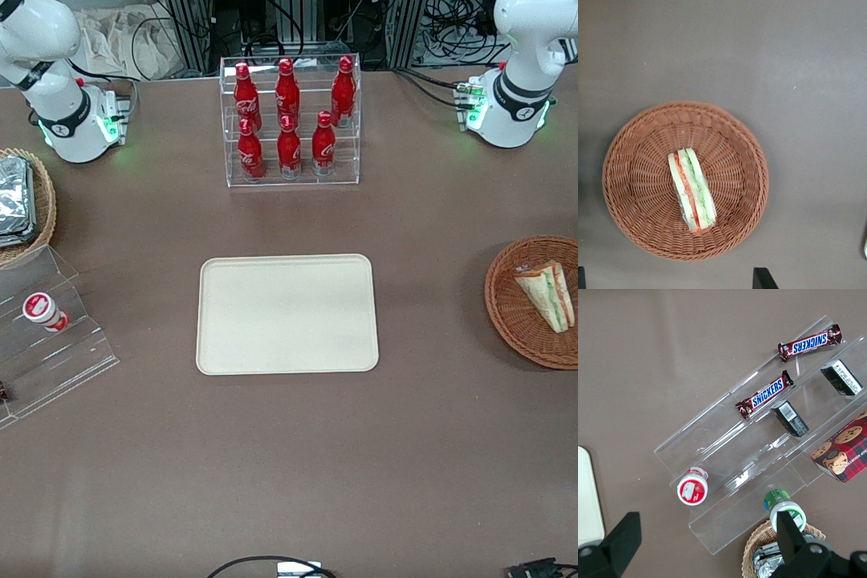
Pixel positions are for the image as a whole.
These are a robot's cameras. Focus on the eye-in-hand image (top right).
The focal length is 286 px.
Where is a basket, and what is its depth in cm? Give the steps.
Pixel: (639, 151)
Edges: (602, 181), (767, 181)
Apparent span = 767 - 602 = 165 px
Physical span ≈ 29.2 cm
Depth = focal length · physical span / apparent span = 286 · 29.2 / 165 = 50.6 cm
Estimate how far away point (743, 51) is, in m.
0.489
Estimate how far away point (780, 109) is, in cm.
51.2
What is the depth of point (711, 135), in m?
0.517
